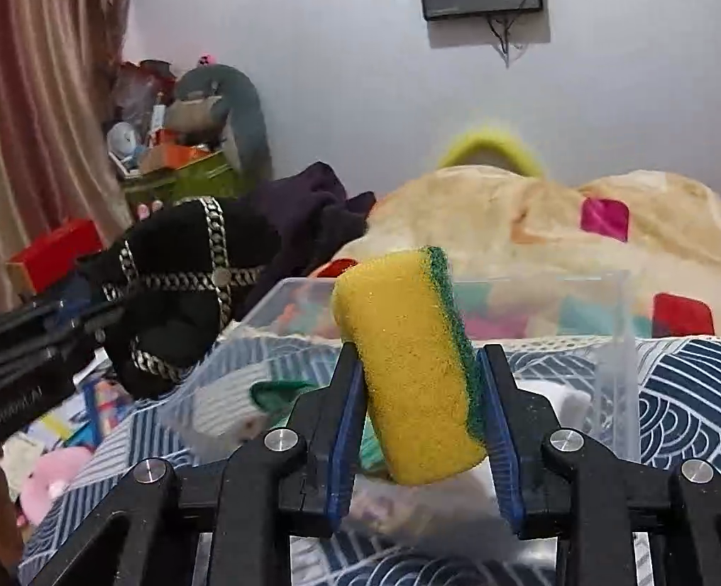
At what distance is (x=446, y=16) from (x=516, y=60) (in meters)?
0.278

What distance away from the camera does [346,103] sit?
5.146 ft

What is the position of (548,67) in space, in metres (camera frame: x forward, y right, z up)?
(1.199, 0.602, 0.733)

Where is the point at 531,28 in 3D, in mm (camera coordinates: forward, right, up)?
(1150, 533, 854)

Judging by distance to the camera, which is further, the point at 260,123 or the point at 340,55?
the point at 260,123

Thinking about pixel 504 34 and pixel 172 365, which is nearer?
pixel 172 365

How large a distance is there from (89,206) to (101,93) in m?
0.584

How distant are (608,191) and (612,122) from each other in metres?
0.778

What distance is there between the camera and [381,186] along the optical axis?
169.9 cm

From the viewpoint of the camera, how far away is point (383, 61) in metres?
1.419

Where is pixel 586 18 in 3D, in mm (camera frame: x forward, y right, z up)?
(1051, 696, 868)

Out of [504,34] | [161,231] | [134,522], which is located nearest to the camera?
[134,522]

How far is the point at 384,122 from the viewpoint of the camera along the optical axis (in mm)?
1550

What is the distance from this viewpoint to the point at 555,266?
0.575m

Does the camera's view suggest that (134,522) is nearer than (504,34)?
Yes

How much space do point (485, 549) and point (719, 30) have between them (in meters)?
1.579

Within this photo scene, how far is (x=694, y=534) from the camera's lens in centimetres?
4.7

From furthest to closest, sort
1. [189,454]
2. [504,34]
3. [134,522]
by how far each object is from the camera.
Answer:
[504,34], [189,454], [134,522]

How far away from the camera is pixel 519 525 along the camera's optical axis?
0.219 feet

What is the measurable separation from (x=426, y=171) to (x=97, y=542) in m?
1.638

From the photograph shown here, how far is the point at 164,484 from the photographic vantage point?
0.231 feet

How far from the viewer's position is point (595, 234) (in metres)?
0.609

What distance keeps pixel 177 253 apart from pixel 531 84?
1417 mm
